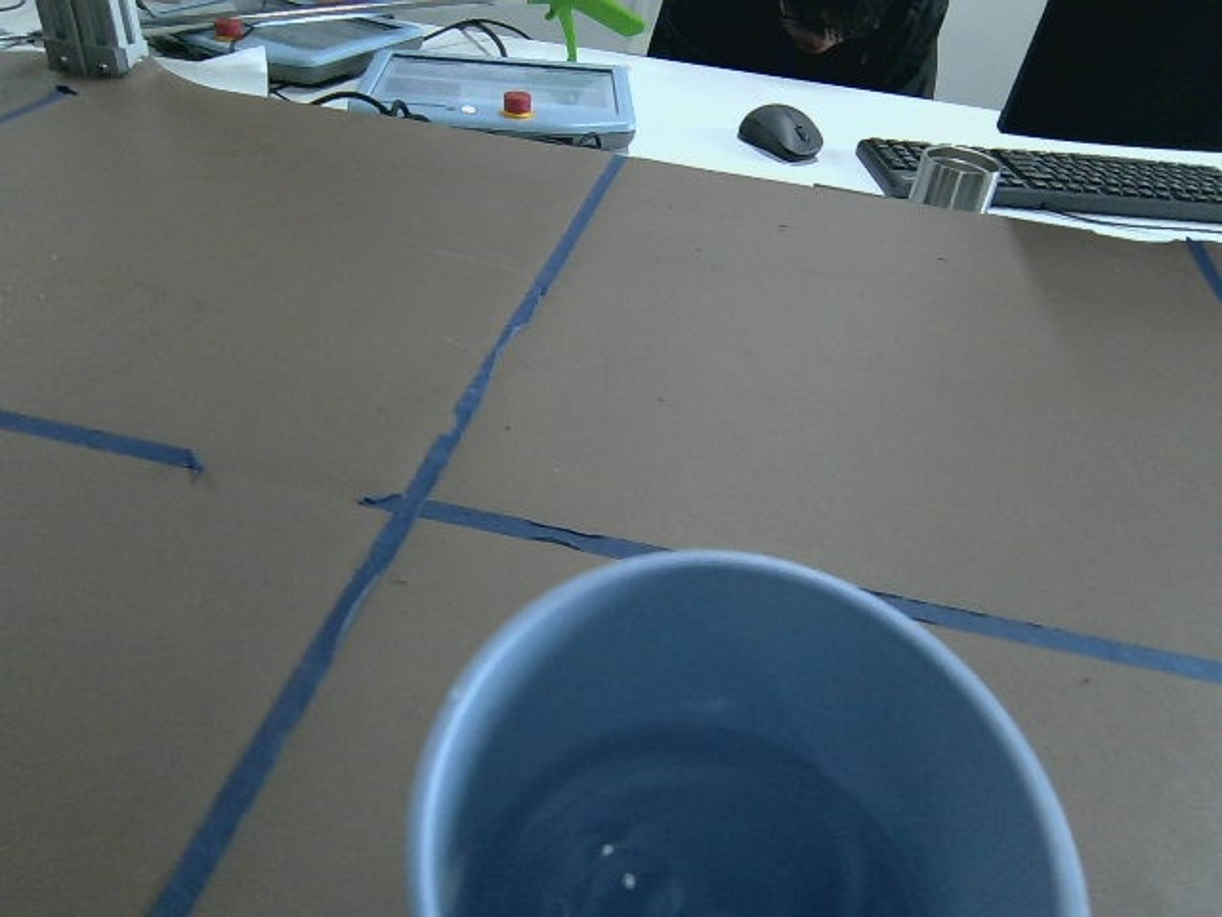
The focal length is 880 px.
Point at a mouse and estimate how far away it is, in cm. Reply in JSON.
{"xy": [779, 132], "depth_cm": 96.4}
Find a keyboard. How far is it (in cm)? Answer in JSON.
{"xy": [1070, 176], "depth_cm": 94.5}
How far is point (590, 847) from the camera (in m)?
0.20
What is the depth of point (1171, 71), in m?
0.63
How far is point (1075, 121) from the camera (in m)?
0.65
